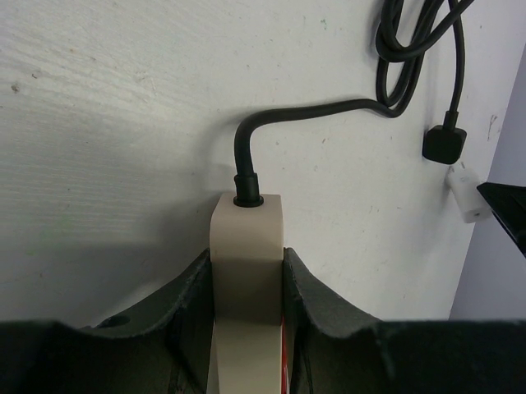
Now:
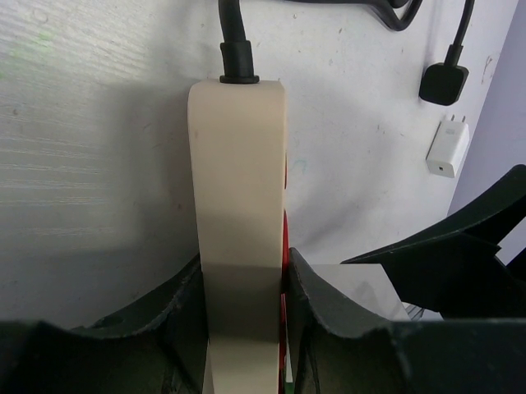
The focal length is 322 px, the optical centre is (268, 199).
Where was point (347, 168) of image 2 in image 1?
[339, 251]
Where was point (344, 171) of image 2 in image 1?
[337, 254]
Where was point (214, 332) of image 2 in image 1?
moved
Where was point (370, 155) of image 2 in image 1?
[364, 234]
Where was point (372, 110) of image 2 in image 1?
[363, 195]
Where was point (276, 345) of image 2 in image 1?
moved
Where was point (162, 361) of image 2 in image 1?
on the gripper
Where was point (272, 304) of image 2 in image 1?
moved
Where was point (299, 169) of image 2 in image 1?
hidden
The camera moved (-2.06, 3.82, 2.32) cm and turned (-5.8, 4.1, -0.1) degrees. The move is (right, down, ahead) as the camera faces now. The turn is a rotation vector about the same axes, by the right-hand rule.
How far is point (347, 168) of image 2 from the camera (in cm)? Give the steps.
In image 1: (339, 251)
Lens distortion: small
With the camera's turn undone = (339, 251) rotated by (5.8, -4.1, 0.1) degrees = (314, 218)
Disparity in y = 218 - 168 = 50 px
Pixels from centre = 218 - 199 = 19 px
Depth = (focal length * move down - pixels from centre * move ahead) / disparity = (322 * 3.82 - 19 * 2.32) / 50 = (1230.04 - 44.08) / 50 = 1185.96 / 50 = 23.7 cm
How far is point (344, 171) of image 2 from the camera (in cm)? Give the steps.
In image 1: (337, 254)
Lens distortion: small
With the camera's turn undone = (337, 254) rotated by (5.8, -4.1, 0.1) degrees = (312, 221)
Disparity in y = 221 - 171 = 50 px
Pixels from centre = 221 - 199 = 22 px
Depth = (focal length * move down - pixels from centre * move ahead) / disparity = (322 * 3.82 - 22 * 2.32) / 50 = (1230.04 - 51.04) / 50 = 1179 / 50 = 23.6 cm
